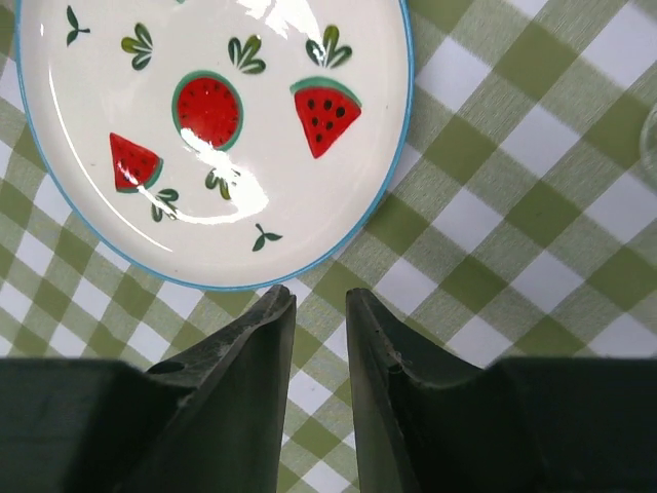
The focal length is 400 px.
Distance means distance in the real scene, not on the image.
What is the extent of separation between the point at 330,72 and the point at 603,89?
4.66 inches

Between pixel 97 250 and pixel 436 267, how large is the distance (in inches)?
8.26

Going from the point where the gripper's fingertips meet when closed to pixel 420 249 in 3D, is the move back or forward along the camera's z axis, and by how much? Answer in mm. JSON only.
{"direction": "forward", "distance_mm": 59}

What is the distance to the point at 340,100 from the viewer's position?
189mm

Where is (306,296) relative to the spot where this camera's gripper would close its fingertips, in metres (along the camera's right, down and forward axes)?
(-0.009, 0.012, 0.082)

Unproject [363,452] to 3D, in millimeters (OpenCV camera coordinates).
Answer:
(9, 49, 95)

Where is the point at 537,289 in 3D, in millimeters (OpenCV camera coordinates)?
(106, 23, 200)

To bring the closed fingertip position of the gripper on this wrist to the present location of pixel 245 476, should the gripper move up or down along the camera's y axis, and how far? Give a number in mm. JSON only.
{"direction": "down", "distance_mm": 24}

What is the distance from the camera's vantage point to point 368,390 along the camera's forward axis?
8.4 centimetres

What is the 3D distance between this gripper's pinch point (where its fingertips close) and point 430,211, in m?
0.08

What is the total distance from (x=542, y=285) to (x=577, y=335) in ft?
0.11

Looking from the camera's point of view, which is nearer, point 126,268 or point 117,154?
point 117,154

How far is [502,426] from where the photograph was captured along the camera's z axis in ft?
0.10

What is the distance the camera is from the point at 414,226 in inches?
8.08

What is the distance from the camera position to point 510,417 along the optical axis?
30 millimetres

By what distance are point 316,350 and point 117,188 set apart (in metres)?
0.15

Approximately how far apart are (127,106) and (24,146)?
87mm

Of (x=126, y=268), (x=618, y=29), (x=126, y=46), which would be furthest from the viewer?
(x=126, y=268)

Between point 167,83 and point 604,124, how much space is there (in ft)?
0.68

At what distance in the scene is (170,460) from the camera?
4.3 centimetres

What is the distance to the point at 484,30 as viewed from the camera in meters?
0.17

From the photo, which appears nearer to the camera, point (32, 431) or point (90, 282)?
point (32, 431)

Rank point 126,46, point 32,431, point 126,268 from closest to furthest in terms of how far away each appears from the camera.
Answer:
point 32,431
point 126,46
point 126,268

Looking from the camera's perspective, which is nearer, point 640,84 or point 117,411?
point 117,411

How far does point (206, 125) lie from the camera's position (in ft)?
0.68

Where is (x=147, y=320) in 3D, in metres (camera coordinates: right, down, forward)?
(-0.117, 0.051, 0.264)

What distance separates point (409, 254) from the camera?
21.1 cm
